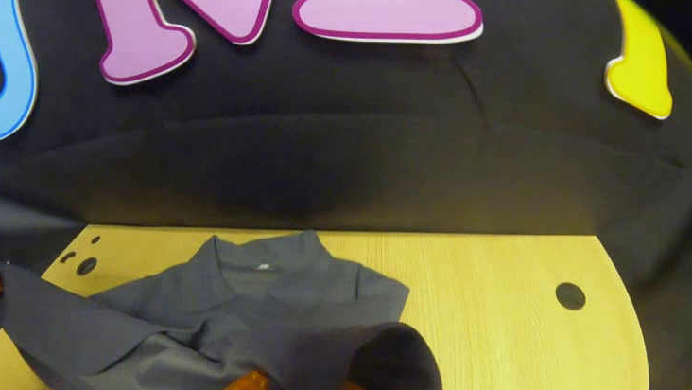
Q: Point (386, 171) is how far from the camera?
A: 364 mm
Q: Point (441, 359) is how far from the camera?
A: 284 mm
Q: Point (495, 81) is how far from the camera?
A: 261 mm
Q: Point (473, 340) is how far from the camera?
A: 302 mm
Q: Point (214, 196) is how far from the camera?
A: 407 mm
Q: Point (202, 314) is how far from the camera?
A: 331 mm
